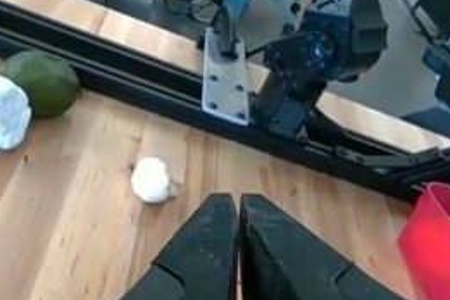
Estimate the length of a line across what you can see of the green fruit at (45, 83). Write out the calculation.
Real size ≈ 6.0 cm
Edge pixels: (21, 54), (68, 109)
Apparent size = √((68 - 21)² + (109 - 54)²) = 72 px
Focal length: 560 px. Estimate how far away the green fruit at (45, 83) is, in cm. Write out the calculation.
Depth = focal length · real size / apparent size = 560 · 6.0 / 72 = 46.7 cm
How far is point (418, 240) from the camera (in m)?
0.503
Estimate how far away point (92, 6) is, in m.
0.687
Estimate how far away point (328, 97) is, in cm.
71.8
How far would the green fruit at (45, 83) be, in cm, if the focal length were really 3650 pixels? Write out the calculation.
Depth = focal length · real size / apparent size = 3650 · 6.0 / 72 = 304.2 cm
